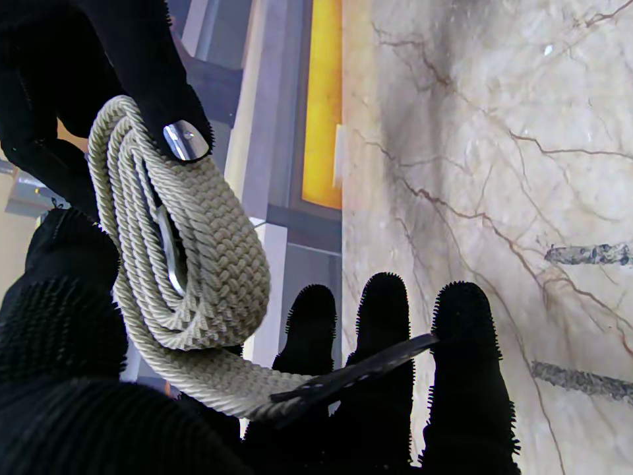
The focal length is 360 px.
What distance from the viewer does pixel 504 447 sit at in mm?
96

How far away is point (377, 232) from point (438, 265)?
133 mm

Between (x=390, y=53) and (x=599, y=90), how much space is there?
306 millimetres

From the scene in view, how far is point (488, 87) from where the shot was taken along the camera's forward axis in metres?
0.255

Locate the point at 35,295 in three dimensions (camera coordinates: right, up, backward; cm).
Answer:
(-4.8, -1.0, -5.6)

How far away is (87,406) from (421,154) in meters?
0.330

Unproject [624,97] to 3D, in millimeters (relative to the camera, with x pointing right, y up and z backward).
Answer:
(128, 58, -165)

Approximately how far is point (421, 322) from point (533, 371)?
0.109m

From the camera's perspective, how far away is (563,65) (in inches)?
7.77

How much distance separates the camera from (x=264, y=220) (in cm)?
49.7

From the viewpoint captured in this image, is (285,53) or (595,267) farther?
(285,53)

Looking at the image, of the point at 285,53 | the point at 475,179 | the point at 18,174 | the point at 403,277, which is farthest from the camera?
the point at 285,53

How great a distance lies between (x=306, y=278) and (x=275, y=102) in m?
0.291

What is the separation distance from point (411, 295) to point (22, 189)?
44.1cm

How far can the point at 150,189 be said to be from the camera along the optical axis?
5.47 inches

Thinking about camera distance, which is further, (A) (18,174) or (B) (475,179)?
(A) (18,174)

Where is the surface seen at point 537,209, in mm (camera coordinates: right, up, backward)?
(114, 14, -200)

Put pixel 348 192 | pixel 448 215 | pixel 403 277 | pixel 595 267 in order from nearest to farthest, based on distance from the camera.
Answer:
1. pixel 595 267
2. pixel 448 215
3. pixel 403 277
4. pixel 348 192

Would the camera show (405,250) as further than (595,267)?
Yes

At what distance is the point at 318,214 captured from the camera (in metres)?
0.537

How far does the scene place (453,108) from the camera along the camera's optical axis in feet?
0.961

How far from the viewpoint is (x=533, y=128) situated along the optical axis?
0.694ft

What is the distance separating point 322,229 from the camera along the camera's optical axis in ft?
1.745
